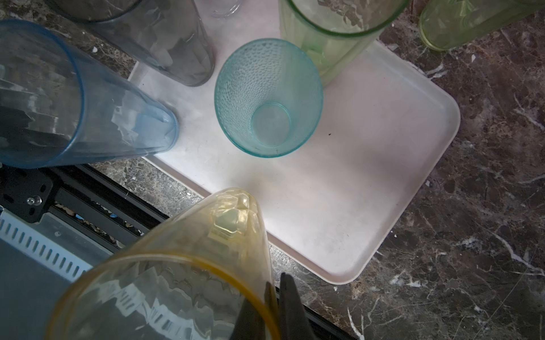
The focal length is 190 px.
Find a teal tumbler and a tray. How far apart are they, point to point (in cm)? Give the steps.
Teal tumbler: pixel (273, 112), depth ≈ 24.8 cm
Tray: pixel (333, 194), depth ≈ 25.8 cm
Gap in the image plane ≈ 12.9 cm
Depth gap = 25.8 - 24.8 = 1.0 cm
Straight-line distance = √(gap in the image plane² + depth gap²) = √(12.9² + 1.0²) = 12.9 cm
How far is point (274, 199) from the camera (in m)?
0.261
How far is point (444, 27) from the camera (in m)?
0.209
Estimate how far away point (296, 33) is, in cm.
12.5
